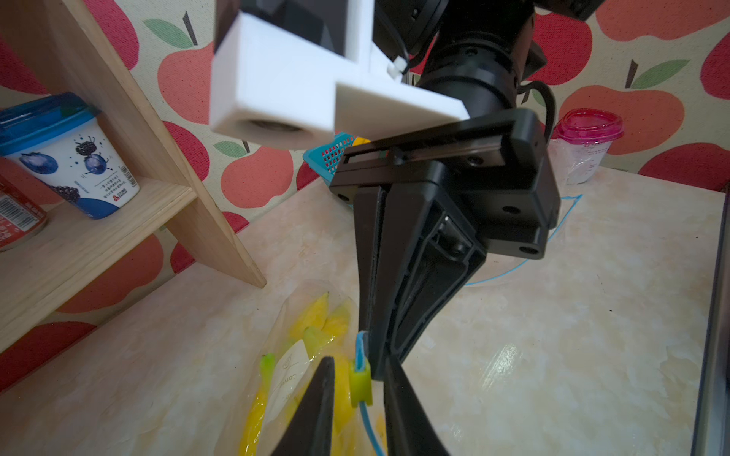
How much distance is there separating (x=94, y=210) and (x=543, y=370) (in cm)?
56.3

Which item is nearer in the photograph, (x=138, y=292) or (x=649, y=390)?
(x=649, y=390)

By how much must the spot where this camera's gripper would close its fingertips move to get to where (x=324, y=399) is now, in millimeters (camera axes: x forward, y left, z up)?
(-22, 10, 3)

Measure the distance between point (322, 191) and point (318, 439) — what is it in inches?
23.96

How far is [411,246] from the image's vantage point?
0.10 meters

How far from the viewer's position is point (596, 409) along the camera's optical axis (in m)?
0.27

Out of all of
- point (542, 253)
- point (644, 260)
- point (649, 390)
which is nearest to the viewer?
point (542, 253)

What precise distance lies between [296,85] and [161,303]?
589mm

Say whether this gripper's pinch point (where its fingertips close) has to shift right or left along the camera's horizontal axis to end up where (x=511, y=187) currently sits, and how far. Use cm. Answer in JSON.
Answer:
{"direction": "right", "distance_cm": 5.8}

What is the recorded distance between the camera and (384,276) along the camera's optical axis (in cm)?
10.6

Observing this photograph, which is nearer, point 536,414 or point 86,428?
point 536,414

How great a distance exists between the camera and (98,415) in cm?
36.2

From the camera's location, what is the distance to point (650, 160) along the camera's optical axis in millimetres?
522

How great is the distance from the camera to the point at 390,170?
0.389 feet

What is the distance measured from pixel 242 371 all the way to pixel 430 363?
0.27 metres

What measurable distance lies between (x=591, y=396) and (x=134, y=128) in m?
0.58

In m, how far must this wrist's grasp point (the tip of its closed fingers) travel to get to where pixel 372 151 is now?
0.10

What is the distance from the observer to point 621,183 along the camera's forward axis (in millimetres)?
486

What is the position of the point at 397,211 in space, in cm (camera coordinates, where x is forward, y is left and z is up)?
(10.7, -1.6, 0.5)

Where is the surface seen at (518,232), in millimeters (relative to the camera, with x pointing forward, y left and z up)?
(117, -73, -4)

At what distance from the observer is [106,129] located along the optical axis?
326 mm

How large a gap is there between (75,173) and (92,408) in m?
0.33

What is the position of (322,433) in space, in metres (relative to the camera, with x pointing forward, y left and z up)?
(0.068, 0.010, -0.052)

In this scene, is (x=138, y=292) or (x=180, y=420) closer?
(x=180, y=420)

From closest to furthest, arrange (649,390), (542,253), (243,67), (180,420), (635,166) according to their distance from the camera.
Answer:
(243,67) < (542,253) < (649,390) < (180,420) < (635,166)

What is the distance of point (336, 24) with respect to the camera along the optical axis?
6.8cm

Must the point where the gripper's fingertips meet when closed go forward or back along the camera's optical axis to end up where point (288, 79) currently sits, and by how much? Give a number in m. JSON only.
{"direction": "back", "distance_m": 0.034}
